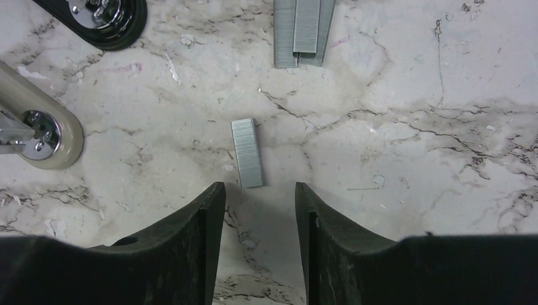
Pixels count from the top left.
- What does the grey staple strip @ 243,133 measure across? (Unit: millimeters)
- Probably around 12 millimeters.
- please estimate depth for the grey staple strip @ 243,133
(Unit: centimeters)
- The depth is 14.8 centimeters.
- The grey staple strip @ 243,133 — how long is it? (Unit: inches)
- That's around 1.4 inches.
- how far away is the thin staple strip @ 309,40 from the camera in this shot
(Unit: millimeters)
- About 138 millimeters.
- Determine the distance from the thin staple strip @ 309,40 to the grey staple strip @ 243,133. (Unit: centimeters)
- Roughly 5.8 centimeters.
